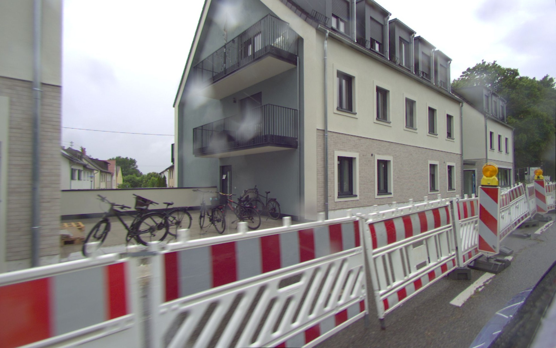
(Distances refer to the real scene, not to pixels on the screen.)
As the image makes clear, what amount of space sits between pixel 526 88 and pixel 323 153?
3695cm

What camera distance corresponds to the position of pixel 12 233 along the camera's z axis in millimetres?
4408

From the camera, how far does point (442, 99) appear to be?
15679 mm

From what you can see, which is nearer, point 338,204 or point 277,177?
point 338,204

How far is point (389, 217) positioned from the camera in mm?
11568

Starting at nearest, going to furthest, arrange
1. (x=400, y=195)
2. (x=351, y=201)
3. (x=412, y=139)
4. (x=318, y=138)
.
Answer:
(x=318, y=138) < (x=351, y=201) < (x=400, y=195) < (x=412, y=139)

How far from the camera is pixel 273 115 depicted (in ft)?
36.6

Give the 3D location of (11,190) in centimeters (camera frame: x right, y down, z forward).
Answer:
(-403, 29, 442)

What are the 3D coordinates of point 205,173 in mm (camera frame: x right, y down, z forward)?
(-3745, 152, 15677)

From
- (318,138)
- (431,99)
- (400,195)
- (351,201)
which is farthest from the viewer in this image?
(431,99)

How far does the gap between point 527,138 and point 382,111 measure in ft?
94.6

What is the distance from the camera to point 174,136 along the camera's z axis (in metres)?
18.2

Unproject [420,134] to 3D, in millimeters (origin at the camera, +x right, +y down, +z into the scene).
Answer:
(7039, -1654, 13819)

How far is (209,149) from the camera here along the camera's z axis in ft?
41.3

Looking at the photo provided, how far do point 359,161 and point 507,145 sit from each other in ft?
74.4

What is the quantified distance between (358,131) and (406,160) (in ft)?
12.2

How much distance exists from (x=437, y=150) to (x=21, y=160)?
16.4 m

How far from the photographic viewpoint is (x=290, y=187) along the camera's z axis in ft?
34.5

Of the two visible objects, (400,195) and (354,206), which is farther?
(400,195)

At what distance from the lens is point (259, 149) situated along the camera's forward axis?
35.8 ft

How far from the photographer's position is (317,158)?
355 inches

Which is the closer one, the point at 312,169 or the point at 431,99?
the point at 312,169

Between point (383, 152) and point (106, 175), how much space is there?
215ft
